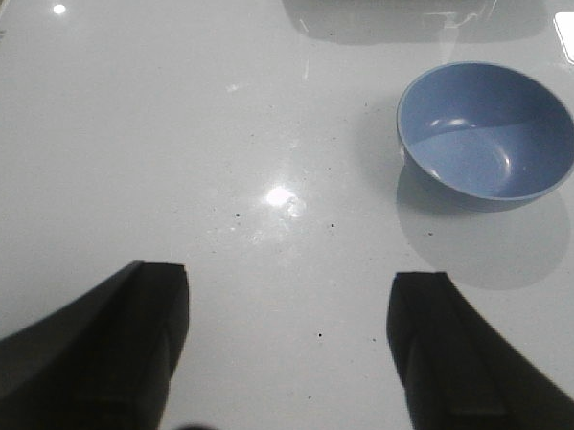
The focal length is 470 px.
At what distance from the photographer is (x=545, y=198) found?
38.7 centimetres

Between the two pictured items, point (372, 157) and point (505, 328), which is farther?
point (372, 157)

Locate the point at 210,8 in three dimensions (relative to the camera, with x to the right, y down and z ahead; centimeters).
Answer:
(-8.5, -22.9, 51.2)

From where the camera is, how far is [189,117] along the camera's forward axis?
438mm

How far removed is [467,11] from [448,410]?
1.706 feet

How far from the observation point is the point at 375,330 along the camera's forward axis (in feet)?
1.111

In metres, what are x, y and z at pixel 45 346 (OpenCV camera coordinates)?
(-0.039, 0.021, 0.078)

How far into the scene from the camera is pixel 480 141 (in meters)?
0.409

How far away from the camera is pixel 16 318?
0.352m

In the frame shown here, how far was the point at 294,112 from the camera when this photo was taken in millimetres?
437

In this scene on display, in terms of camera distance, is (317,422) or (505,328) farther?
(505,328)

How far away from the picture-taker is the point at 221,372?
1.080ft

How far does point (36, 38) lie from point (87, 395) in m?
0.526

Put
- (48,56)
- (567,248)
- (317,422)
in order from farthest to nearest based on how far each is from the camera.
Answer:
1. (48,56)
2. (567,248)
3. (317,422)

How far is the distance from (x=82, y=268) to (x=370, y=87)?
0.301 m

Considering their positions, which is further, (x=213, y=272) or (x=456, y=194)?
(x=213, y=272)

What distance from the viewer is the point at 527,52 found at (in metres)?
0.467

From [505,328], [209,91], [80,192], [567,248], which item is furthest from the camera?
[209,91]

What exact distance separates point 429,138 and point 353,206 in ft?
0.320

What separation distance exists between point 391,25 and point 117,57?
0.288m

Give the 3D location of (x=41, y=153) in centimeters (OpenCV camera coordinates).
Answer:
(-21.8, -5.5, 42.3)

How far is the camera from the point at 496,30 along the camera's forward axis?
48.4 centimetres

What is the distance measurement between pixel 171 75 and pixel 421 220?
28.0 cm
